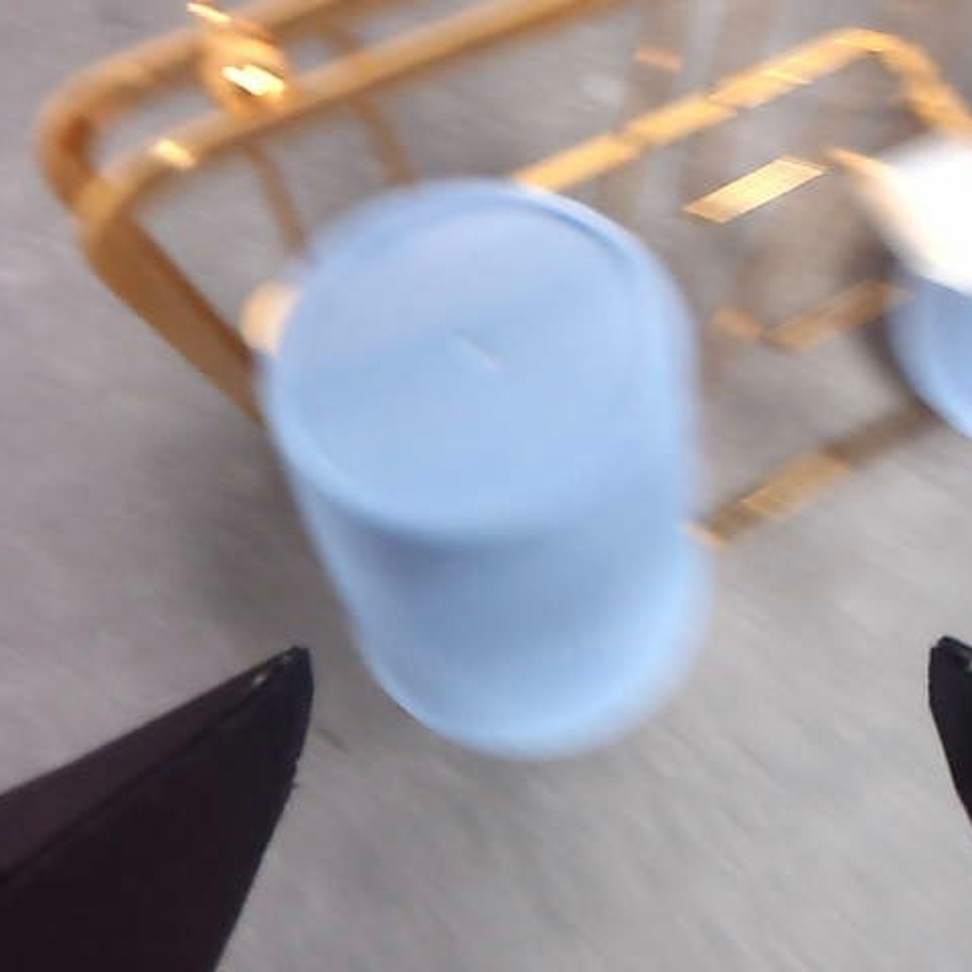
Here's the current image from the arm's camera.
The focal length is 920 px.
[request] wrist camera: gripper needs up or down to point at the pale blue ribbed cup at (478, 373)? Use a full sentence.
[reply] For the fingers to point right at the pale blue ribbed cup at (478, 373), the wrist-cam view says move up.
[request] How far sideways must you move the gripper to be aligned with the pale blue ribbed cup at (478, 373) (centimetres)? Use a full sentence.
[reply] The off-center distance of the pale blue ribbed cup at (478, 373) from the gripper centerline is 2.0 cm to the left.
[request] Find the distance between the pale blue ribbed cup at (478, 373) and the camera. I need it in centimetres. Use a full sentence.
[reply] The depth at the pale blue ribbed cup at (478, 373) is 12.9 cm.
